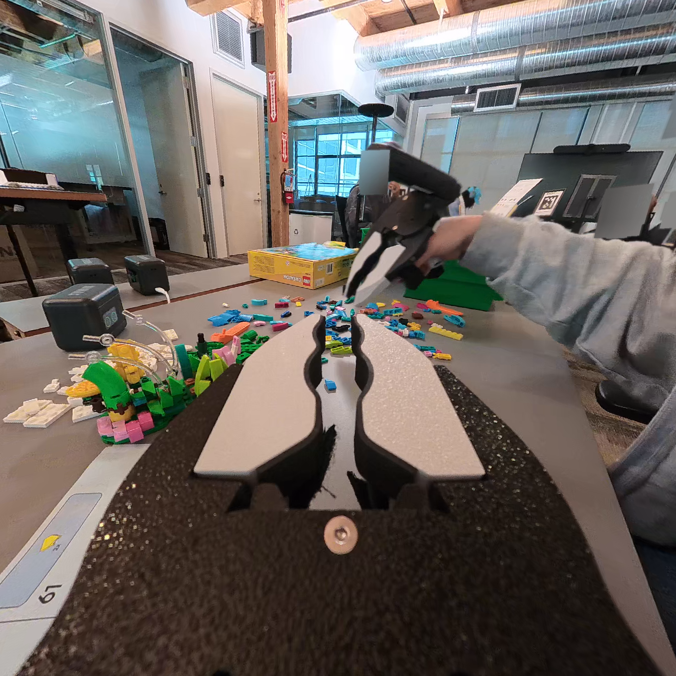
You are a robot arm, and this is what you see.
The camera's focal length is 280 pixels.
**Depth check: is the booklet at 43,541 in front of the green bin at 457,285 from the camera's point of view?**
yes

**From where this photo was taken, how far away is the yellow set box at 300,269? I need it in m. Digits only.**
0.613

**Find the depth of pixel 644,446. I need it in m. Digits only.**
0.224

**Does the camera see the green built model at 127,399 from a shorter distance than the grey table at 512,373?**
yes

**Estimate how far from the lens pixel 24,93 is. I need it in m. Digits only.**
2.515

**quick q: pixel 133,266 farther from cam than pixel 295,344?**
yes

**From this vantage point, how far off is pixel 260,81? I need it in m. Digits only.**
4.393

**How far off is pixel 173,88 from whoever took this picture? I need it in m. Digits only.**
3.694

